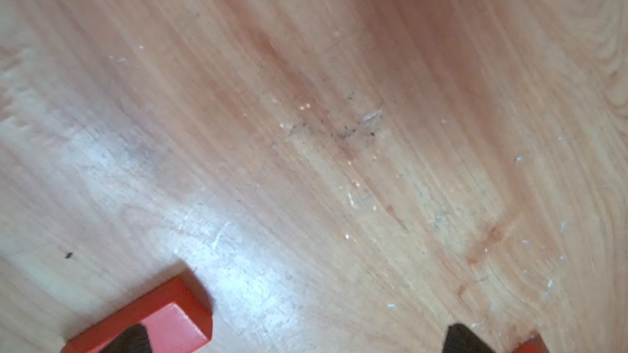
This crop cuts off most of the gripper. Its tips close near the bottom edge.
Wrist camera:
[request] gripper has to go right for the orange-red block at (175, 317)?
[reply] no
[request] Would moving the gripper 1 centimetre in its pointing direction leave it still before the orange-red block at (175, 317)?
[reply] yes
